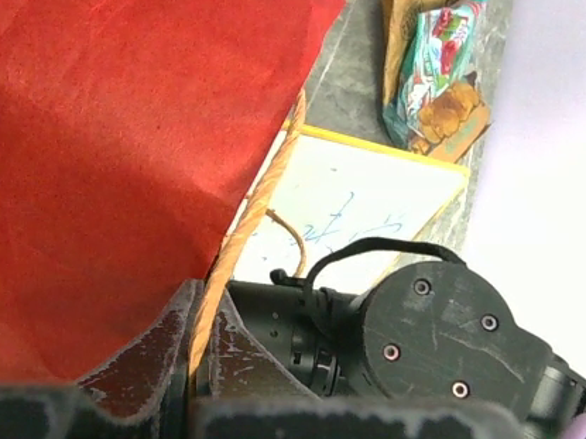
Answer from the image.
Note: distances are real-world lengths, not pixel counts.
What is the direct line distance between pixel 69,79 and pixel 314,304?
16.6 centimetres

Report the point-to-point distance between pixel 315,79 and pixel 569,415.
41.4 centimetres

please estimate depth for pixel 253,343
10.0 centimetres

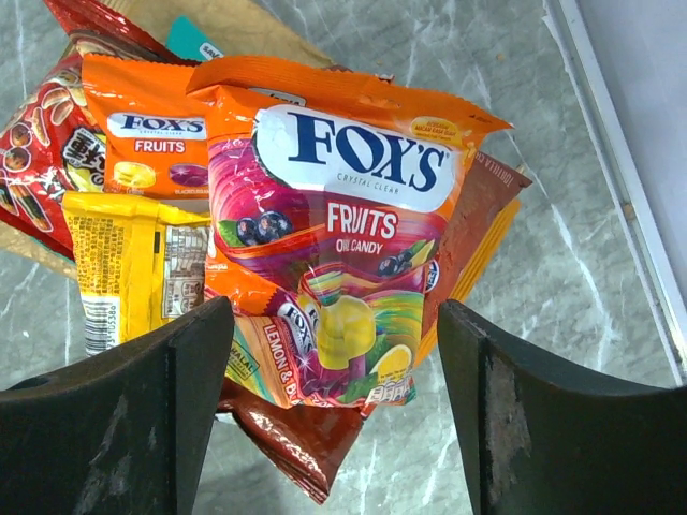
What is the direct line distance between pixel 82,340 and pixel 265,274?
23.0 centimetres

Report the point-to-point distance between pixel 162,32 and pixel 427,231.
19.7 centimetres

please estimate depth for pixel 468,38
29.1 centimetres

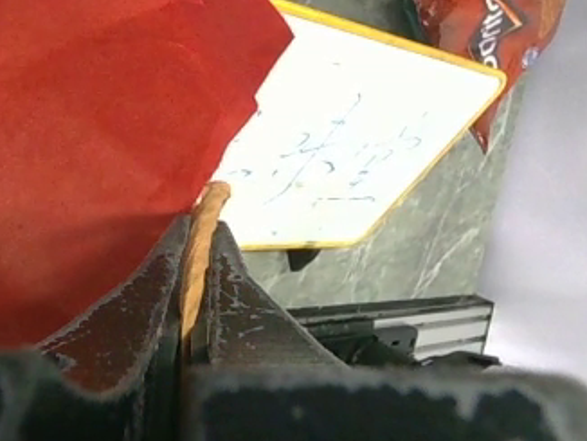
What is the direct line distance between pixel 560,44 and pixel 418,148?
45.3 centimetres

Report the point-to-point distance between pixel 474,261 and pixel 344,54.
55.5 centimetres

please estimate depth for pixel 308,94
44.9 centimetres

